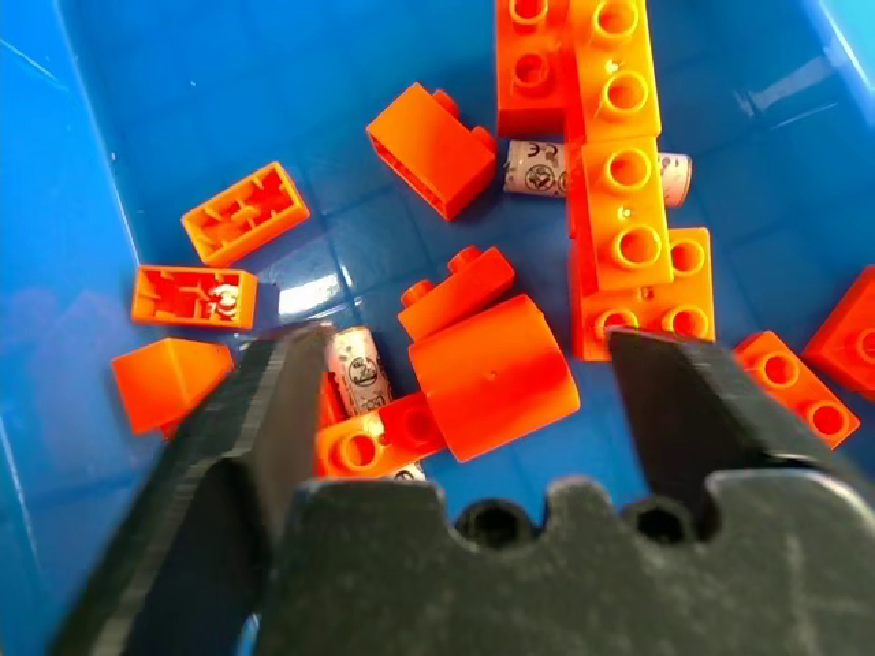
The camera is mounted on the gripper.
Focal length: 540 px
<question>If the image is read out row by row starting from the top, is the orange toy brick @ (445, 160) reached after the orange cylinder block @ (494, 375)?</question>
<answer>no</answer>
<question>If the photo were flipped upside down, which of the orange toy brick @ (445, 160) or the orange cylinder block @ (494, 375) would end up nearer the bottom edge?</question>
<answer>the orange toy brick</answer>
